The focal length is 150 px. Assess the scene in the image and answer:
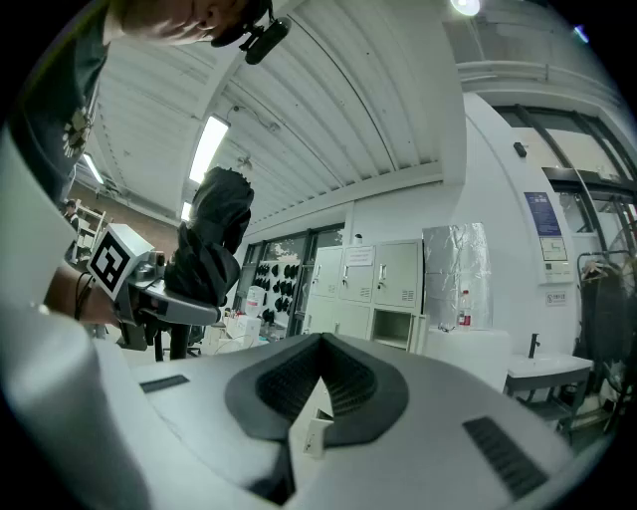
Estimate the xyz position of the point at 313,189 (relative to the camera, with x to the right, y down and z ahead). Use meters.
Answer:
(-0.105, -1.028, 2.206)

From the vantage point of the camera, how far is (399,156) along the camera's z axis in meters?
1.38

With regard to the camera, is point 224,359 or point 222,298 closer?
point 224,359

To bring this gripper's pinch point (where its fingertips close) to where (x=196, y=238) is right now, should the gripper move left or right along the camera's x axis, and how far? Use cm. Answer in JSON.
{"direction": "left", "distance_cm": 15.1}

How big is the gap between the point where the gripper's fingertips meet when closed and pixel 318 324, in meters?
1.20

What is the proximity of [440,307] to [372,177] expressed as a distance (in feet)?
5.42

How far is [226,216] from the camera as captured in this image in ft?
0.60

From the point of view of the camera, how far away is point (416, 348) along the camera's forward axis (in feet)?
2.02

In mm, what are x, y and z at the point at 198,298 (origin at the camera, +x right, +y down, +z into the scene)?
(-161, 55, 165)

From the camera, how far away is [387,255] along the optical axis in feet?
3.29

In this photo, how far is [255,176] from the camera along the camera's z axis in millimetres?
2062

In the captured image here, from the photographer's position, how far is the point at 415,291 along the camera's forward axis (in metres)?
0.82

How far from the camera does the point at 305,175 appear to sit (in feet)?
6.39

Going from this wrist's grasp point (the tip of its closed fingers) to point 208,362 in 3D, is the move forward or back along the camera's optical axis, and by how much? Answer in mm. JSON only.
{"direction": "back", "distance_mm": 51}

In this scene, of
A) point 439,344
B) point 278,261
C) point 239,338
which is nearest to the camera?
point 439,344

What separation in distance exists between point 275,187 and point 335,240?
4.319ft

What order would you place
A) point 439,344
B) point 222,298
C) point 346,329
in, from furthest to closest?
point 346,329 → point 439,344 → point 222,298

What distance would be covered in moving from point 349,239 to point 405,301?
109.8cm

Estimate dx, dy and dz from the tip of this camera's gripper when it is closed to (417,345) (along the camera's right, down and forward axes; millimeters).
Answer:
(496, 391, 508)

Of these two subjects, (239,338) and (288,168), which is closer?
(288,168)

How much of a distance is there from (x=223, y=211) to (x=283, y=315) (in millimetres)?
2848

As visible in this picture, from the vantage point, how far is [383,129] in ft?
3.78

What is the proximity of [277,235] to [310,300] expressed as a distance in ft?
8.32

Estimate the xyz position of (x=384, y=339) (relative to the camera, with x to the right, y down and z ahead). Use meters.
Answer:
(0.511, 0.652, 1.050)

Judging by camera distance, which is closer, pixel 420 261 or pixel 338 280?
pixel 420 261

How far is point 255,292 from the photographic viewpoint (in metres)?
2.39

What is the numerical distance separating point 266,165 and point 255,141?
385mm
